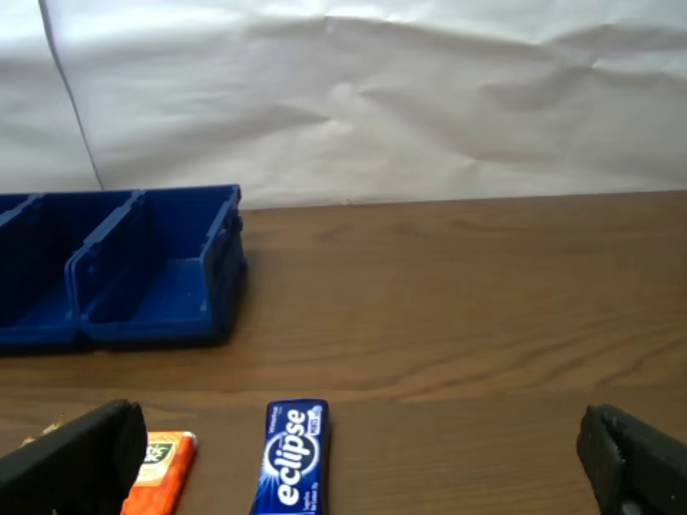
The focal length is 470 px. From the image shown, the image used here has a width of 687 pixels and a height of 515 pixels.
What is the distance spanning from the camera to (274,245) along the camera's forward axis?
1.776 feet

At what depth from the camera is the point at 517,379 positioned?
1.105 ft

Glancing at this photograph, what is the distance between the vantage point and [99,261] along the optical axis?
0.378 metres

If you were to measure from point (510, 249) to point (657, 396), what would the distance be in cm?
22.4

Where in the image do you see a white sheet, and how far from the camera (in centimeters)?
(398, 99), 56.1 centimeters

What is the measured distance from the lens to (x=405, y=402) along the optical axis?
1.062ft

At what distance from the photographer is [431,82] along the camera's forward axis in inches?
21.72

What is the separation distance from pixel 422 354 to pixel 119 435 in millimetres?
300

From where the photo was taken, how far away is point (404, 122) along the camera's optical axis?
57.5cm

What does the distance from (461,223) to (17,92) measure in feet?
1.741

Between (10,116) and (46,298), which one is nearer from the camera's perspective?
(46,298)

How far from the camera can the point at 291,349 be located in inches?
14.93

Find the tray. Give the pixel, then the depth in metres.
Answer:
(82, 272), 0.358 metres

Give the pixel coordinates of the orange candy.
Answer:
[163,458]

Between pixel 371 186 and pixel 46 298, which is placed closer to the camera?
pixel 46 298

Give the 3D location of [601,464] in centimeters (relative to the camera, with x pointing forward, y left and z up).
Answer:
(8.9, -5.1, -4.1)

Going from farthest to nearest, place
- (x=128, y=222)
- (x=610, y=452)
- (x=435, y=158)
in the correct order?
(x=435, y=158), (x=128, y=222), (x=610, y=452)

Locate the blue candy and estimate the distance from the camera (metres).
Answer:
(292, 458), 0.262 metres

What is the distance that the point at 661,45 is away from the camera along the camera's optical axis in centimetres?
53.1

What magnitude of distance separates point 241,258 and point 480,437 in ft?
0.903

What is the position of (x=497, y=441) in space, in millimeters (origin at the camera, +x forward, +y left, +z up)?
(292, -98, -117)
